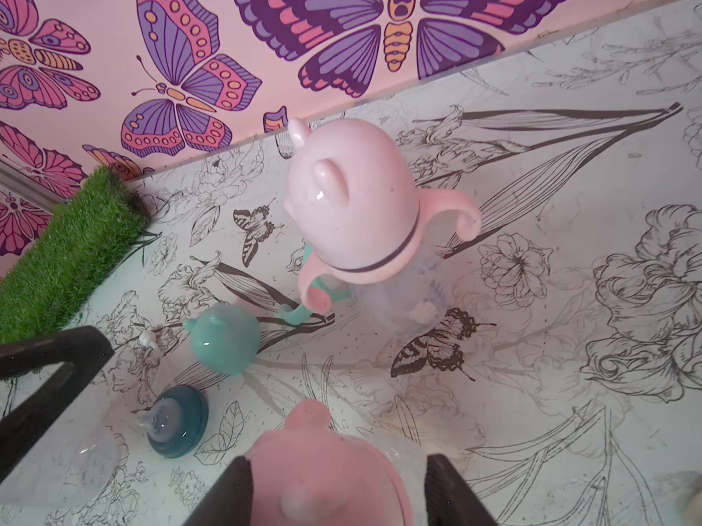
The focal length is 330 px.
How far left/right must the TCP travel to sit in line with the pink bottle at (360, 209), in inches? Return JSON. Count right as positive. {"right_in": 0.4}
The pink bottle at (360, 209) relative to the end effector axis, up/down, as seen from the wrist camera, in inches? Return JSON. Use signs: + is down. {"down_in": -2.0}
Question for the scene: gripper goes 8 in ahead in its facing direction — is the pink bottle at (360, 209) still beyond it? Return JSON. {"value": false}
